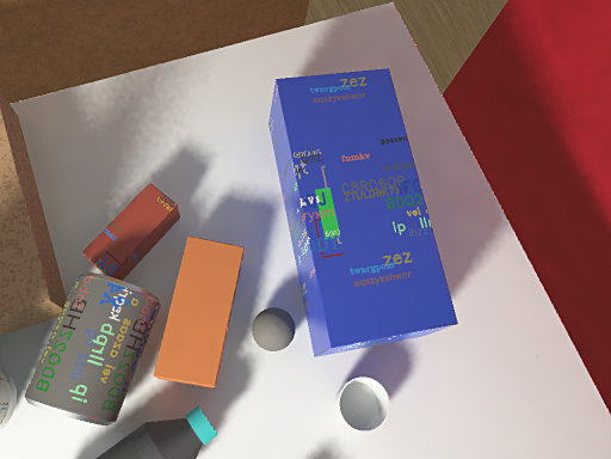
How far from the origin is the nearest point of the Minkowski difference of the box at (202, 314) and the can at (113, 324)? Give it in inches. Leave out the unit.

0.4

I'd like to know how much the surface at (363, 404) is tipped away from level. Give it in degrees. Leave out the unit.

0

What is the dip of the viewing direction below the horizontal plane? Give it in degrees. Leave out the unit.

70

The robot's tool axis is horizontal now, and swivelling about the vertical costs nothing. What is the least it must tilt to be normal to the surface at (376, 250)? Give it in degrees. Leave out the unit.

90

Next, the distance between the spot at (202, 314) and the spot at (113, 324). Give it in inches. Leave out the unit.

3.0

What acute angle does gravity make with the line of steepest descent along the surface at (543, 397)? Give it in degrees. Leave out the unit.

90

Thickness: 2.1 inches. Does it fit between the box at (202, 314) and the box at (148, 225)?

no

